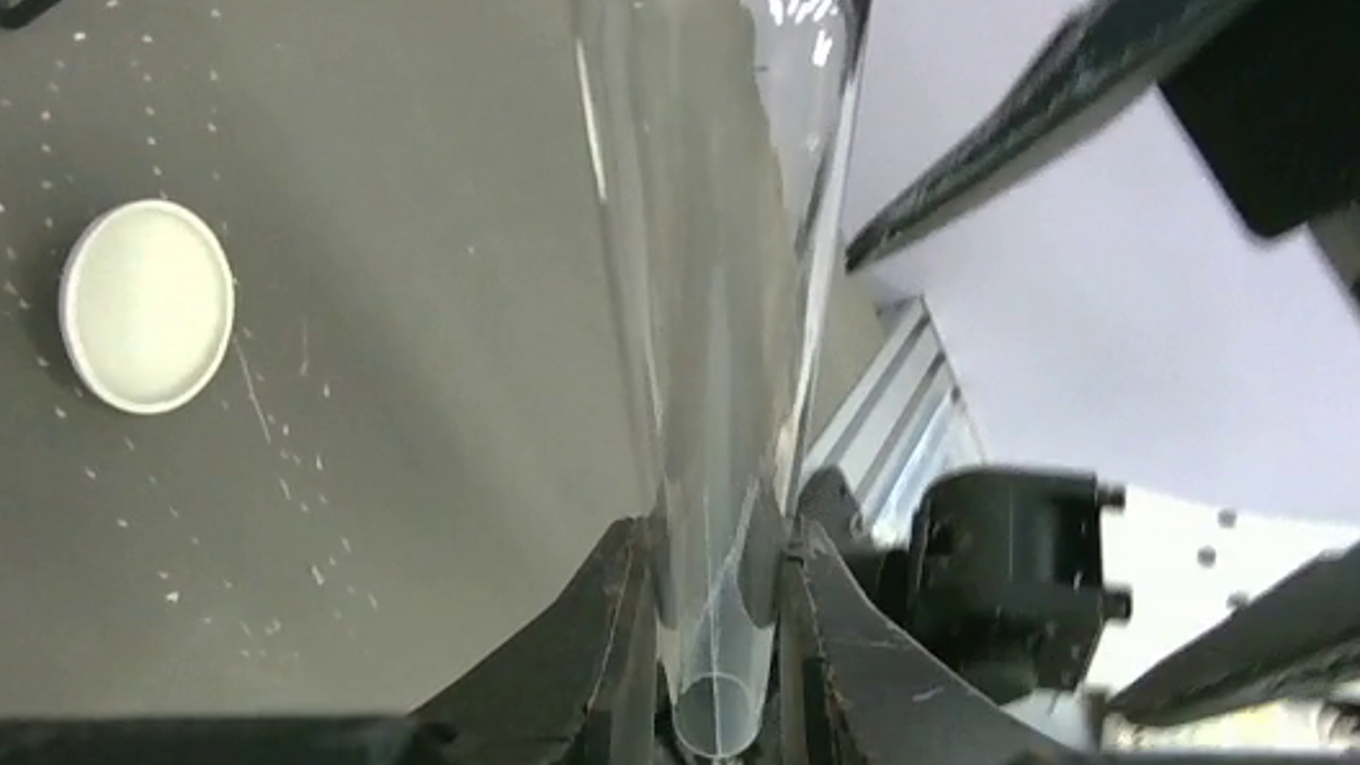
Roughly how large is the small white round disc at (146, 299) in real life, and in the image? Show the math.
True size: about 5.2 cm
Edge pixels: (146, 202), (146, 413)
Apparent size = 413 - 202 = 211 px
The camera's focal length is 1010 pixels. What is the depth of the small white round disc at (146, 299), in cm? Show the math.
Depth = focal length * true size / apparent size = 1010 * 5.2 / 211 = 24.9 cm
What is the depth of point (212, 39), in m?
0.295
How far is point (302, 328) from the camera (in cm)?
30.0
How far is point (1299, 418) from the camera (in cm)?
64.2
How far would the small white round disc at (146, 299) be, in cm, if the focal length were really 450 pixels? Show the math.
Depth = focal length * true size / apparent size = 450 * 5.2 / 211 = 11.1 cm
